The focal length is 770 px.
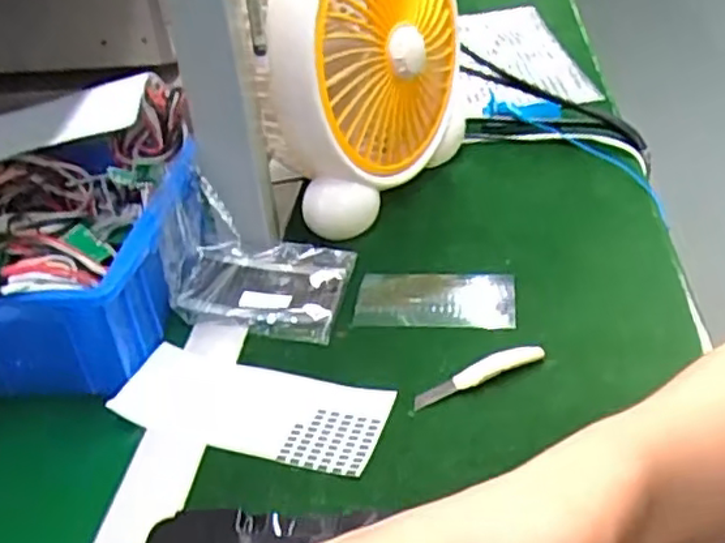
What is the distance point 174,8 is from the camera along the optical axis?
51.3 centimetres

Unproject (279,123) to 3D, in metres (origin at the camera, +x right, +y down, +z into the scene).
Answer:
(-0.060, -0.107, 0.554)

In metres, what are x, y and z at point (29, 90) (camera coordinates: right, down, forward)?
(-0.270, -0.147, 0.623)

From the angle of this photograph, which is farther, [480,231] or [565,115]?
[565,115]

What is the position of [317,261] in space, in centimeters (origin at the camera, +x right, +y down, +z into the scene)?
(-3.3, -0.7, 56.7)

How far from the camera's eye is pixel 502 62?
0.920 m

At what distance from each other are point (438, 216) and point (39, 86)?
0.341 m

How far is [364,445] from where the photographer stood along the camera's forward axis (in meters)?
0.430

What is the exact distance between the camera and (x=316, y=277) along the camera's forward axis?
549 mm

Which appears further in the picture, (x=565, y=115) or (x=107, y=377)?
(x=565, y=115)

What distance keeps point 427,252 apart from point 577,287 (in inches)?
4.39

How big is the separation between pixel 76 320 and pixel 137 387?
5.6 cm

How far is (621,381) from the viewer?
1.543 ft

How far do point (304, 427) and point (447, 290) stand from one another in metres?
0.157

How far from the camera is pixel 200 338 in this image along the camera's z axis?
509 mm

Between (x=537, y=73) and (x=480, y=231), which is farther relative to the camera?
(x=537, y=73)

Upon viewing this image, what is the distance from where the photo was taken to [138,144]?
572 mm

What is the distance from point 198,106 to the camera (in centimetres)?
58.4

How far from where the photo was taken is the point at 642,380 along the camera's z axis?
47.2cm

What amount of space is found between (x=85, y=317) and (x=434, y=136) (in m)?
0.342

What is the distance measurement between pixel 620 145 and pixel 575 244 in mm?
151

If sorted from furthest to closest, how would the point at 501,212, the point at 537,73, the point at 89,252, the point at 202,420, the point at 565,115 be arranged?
the point at 537,73, the point at 565,115, the point at 501,212, the point at 89,252, the point at 202,420

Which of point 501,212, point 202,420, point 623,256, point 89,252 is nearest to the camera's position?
point 202,420
